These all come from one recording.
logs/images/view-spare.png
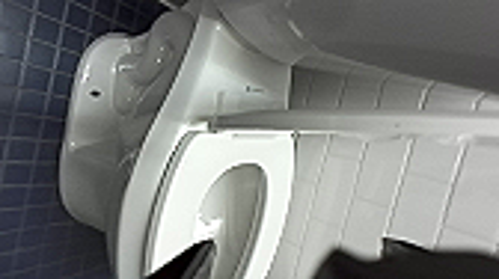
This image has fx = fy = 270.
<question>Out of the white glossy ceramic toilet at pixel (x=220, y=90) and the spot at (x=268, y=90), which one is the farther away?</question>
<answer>the spot at (x=268, y=90)</answer>
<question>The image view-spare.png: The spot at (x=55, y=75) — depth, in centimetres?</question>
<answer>58.3 centimeters</answer>
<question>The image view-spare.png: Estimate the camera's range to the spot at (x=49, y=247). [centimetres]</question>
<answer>64.2 centimeters</answer>
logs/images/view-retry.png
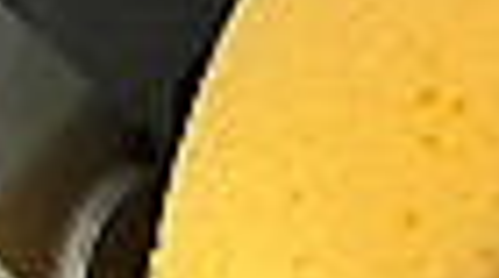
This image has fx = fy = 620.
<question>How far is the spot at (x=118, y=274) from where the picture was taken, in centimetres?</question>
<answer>19.2 centimeters</answer>
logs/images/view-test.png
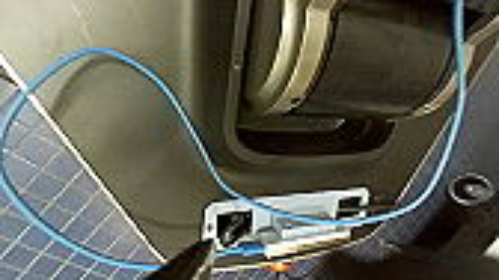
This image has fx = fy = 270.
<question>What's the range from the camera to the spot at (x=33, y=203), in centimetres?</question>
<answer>50.3 centimeters</answer>
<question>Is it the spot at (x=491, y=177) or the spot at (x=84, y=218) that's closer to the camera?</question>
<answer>the spot at (x=84, y=218)</answer>
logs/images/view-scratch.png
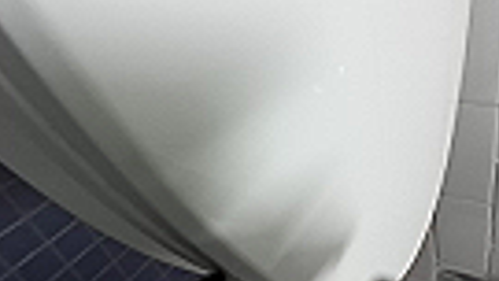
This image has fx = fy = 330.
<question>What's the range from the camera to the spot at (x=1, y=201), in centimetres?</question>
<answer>45.7 centimeters</answer>
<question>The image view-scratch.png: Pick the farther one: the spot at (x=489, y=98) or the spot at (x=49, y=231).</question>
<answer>the spot at (x=49, y=231)</answer>
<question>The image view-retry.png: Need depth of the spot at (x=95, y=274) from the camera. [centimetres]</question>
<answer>18.7 centimeters</answer>
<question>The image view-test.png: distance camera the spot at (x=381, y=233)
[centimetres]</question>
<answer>99.8 centimeters</answer>
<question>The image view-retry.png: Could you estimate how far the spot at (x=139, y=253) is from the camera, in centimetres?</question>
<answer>20.0 centimeters</answer>
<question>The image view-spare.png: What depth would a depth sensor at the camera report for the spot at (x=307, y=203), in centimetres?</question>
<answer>68.5 centimeters</answer>
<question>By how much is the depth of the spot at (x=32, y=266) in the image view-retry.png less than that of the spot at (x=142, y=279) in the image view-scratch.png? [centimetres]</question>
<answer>44.4 centimeters</answer>
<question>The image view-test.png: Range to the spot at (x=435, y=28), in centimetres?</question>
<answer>19.7 centimeters</answer>
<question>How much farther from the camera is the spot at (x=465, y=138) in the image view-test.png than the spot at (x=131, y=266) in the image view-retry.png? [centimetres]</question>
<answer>81.8 centimeters</answer>
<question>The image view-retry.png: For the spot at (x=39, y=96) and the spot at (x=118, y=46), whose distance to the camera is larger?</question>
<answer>the spot at (x=118, y=46)</answer>
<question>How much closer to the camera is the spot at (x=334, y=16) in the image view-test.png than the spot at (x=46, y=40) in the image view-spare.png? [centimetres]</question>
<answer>39.3 centimeters</answer>
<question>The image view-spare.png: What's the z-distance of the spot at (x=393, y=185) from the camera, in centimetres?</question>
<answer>60.5 centimeters</answer>
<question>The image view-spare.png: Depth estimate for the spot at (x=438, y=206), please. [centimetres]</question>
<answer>56.6 centimeters</answer>
